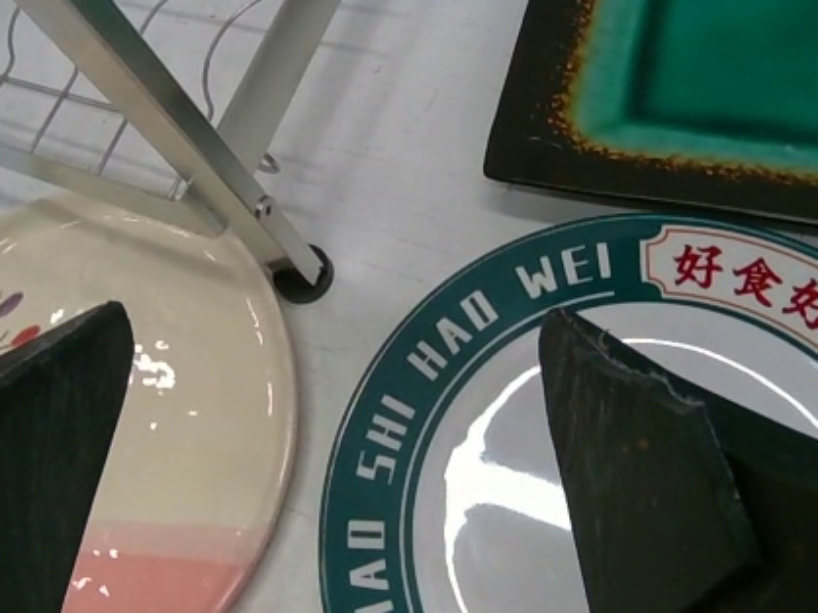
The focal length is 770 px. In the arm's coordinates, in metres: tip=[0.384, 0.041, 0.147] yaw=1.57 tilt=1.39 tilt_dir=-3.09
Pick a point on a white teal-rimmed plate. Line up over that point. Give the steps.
White teal-rimmed plate: pixel (447, 547)
Spot straight below the gripper: (447, 460)
Error right in the picture ~ -0.001 m
Error up in the picture ~ -0.027 m
Picture right, in the arm's axes = (cos(yaw), sin(yaw)) = (cos(1.57), sin(1.57)) = (0.001, 1.000)
Picture up, in the arm's axes = (-sin(yaw), cos(yaw)) = (-1.000, 0.001)
Move = error right * picture right + error up * picture up = -0.001 * (0.001, 1.000) + (-0.027) * (-1.000, 0.001) = (0.027, -0.001) m
New position = tip + move = (0.384, 0.041) + (0.027, -0.001) = (0.411, 0.040) m
Length of the move = sqrt(0.027**2 + (-0.001)**2) = 0.027 m
Already lined up (within 0.02 m)? 0.027 >= 0.02, so no
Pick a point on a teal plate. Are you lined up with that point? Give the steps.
Teal plate: pixel (754, 34)
Spot straight below the gripper: (447, 460)
Error right in the picture ~ 0.124 m
Error up in the picture ~ 0.147 m
Picture right, in the arm's axes = (cos(yaw), sin(yaw)) = (cos(1.57), sin(1.57)) = (0.001, 1.000)
Picture up, in the arm's axes = (-sin(yaw), cos(yaw)) = (-1.000, 0.001)
Move = error right * picture right + error up * picture up = 0.124 * (0.001, 1.000) + 0.147 * (-1.000, 0.001) = (-0.147, 0.124) m
New position = tip + move = (0.384, 0.041) + (-0.147, 0.124) = (0.237, 0.165) m
Length of the move = sqrt((-0.147)**2 + 0.124**2) = 0.192 m
Lined up (within 0.02 m)? 0.192 >= 0.02, so no
